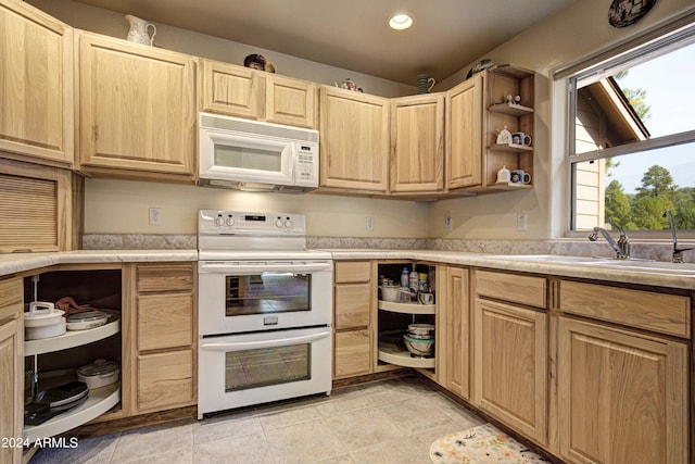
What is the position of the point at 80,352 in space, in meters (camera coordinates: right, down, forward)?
(-1.63, 0.74, 2.06)

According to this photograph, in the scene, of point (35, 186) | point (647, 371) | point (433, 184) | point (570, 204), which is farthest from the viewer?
point (433, 184)

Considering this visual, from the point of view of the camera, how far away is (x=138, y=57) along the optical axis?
203cm

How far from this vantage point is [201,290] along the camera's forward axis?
74.0 inches

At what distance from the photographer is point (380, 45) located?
8.46ft

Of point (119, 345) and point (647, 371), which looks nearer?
point (647, 371)

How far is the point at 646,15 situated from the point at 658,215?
1.04 metres

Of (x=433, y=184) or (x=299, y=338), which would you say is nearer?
(x=299, y=338)

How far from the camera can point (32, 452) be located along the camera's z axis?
1.46 m

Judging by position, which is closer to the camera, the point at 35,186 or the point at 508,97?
the point at 35,186

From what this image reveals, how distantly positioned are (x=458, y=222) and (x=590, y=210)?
966 mm

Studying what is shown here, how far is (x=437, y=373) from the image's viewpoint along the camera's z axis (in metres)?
2.20

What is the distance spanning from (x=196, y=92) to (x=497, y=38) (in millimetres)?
2161

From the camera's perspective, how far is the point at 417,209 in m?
3.26

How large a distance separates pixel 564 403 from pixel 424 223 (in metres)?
2.04

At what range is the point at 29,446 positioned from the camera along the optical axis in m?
1.48

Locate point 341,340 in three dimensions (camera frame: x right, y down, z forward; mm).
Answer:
(-40, 724, 2248)

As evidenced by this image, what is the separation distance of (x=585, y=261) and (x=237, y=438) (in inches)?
80.9

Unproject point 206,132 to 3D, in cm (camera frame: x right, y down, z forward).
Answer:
(-88, -63, 212)

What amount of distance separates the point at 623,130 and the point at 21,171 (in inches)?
130

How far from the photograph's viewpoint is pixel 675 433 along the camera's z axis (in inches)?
41.9

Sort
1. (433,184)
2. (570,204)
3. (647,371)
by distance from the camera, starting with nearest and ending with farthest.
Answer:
(647,371) < (570,204) < (433,184)

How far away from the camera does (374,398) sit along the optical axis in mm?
2166
